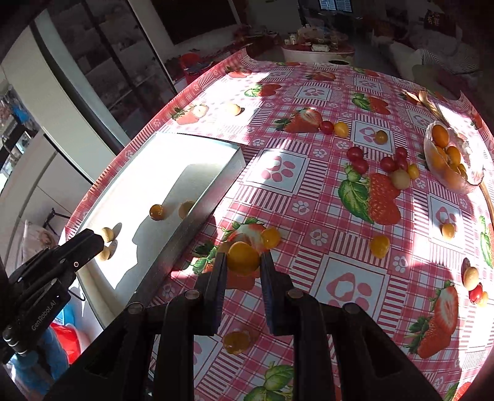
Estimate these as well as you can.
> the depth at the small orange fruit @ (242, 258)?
Close to 11.7cm.
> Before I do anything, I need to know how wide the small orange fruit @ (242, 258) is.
It's about 2.2cm across.
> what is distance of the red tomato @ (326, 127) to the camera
It's roughly 24.2cm from the lens.
